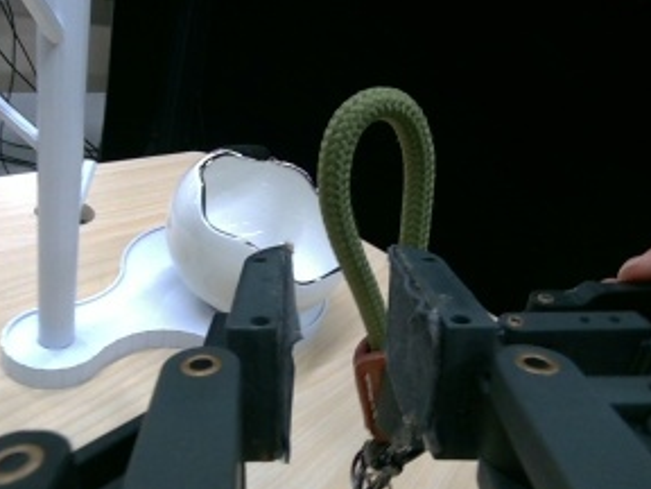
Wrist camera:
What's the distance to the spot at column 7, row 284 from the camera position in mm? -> About 335 mm
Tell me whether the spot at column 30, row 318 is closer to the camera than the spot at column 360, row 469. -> No
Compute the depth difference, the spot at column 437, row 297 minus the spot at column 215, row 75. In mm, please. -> About -1263 mm
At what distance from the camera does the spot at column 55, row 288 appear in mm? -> About 262 mm
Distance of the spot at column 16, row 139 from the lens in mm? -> About 1869 mm
